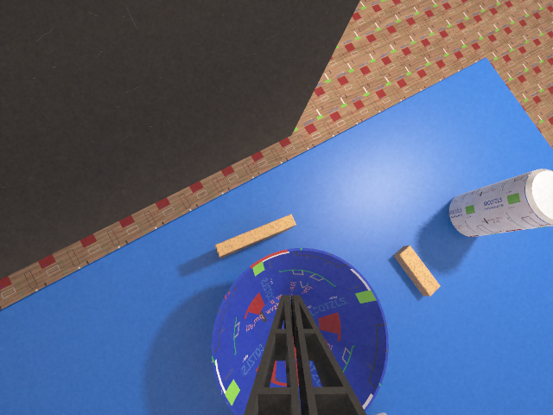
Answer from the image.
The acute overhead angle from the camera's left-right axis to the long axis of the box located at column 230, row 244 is 24 degrees.
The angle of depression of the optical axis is 74 degrees.
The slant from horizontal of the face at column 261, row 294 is 52 degrees.
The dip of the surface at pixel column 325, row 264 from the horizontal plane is 60 degrees.
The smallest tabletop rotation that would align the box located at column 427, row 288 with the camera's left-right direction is 54 degrees.
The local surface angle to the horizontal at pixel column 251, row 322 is 51 degrees.
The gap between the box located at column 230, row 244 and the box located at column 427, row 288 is 15.5 cm.
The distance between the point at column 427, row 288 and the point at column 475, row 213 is 12.0 cm.
